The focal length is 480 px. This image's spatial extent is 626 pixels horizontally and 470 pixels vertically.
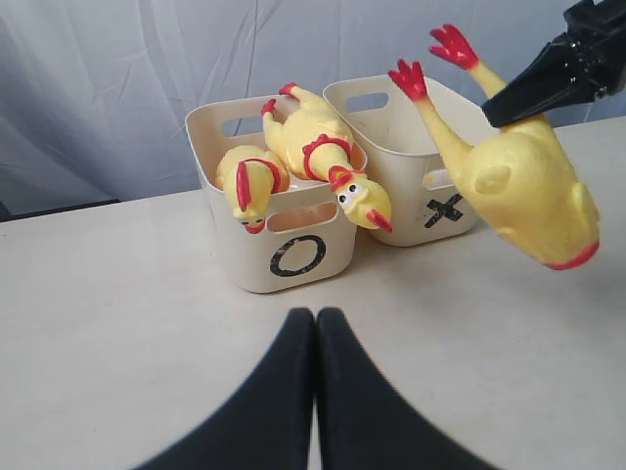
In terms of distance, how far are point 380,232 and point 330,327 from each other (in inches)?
20.60

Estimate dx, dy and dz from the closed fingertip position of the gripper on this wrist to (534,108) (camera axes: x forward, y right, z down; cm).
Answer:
(22.7, 15.7, -10.6)

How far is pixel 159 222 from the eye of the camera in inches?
26.75

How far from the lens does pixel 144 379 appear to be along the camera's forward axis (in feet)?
1.543

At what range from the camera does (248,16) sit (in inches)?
30.13

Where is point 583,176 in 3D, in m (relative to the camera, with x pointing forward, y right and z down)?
(0.778, 0.434, -0.058)

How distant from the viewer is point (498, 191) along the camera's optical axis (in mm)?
338

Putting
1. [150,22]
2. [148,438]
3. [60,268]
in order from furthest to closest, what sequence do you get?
[150,22]
[60,268]
[148,438]

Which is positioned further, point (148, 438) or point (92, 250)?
point (92, 250)

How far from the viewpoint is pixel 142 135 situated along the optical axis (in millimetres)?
845

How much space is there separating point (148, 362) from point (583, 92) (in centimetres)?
44.7

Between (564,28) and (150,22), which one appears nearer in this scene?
(150,22)

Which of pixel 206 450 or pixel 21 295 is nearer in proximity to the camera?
pixel 206 450

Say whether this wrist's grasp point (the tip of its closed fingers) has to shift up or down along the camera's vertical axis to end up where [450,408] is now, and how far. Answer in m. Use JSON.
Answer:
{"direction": "down", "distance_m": 0.147}

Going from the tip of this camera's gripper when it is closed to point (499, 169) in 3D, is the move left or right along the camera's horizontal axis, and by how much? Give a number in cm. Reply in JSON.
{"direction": "right", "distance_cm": 12.9}

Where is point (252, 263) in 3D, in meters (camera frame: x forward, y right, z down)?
(0.526, -0.065, 0.056)

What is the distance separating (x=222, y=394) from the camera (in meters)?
0.456

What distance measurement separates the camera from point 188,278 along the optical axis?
0.585 metres

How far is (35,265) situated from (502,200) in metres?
0.551

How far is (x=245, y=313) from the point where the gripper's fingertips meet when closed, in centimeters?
43.4

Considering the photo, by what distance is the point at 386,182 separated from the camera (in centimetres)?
56.5

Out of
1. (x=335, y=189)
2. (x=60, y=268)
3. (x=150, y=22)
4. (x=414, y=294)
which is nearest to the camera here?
(x=335, y=189)

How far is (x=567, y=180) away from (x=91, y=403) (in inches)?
17.49

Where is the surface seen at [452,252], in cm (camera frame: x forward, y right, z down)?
(62.4, 18.2, 5.1)

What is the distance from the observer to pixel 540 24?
90.1 centimetres

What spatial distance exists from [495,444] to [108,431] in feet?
1.105

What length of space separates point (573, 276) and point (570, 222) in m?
0.286
